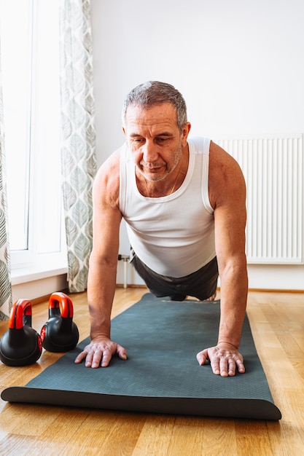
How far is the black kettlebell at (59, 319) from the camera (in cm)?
166.5
